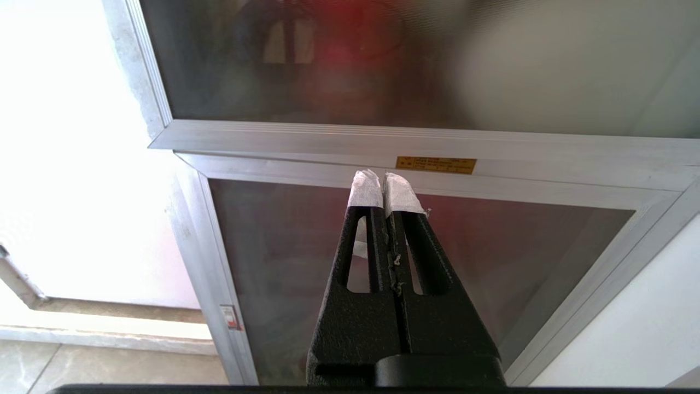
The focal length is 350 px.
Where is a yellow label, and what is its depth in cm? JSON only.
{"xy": [441, 164], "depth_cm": 39.9}
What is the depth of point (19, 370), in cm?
108.3
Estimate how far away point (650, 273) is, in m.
0.481
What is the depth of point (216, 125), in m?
0.399
